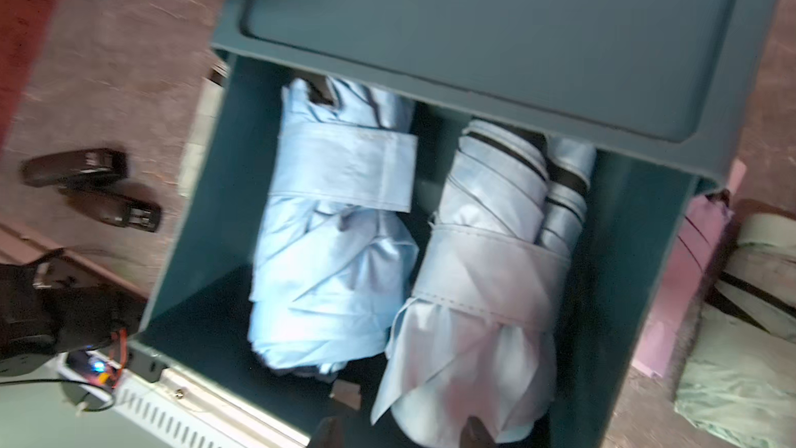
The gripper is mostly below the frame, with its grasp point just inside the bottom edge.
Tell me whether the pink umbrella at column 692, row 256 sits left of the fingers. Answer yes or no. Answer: No
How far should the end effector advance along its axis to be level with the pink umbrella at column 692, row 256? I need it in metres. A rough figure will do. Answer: 0.17 metres
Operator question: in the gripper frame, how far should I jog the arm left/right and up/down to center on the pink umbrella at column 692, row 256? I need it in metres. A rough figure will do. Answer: Right by 0.23 metres; down by 0.04 metres
